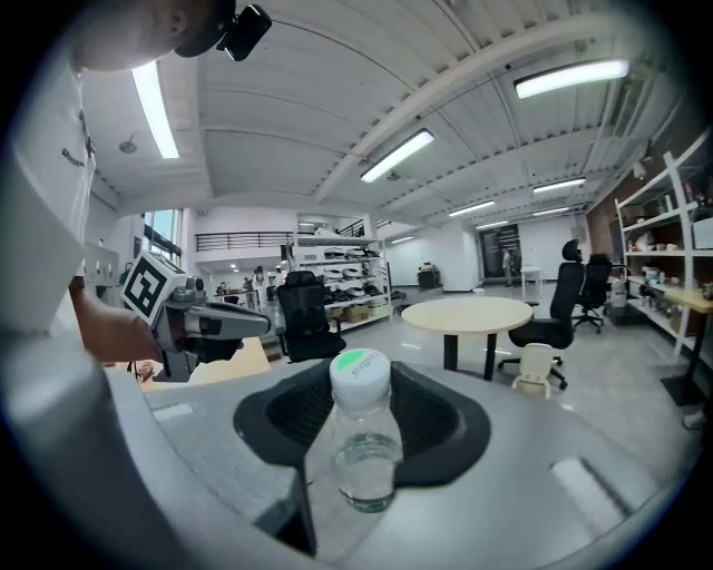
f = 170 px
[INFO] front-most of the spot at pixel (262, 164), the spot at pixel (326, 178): the spot at pixel (262, 164)
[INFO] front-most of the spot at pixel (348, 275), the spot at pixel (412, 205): the spot at pixel (348, 275)
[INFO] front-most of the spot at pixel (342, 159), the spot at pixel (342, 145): the spot at pixel (342, 145)
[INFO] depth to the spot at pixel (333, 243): 10.3 ft
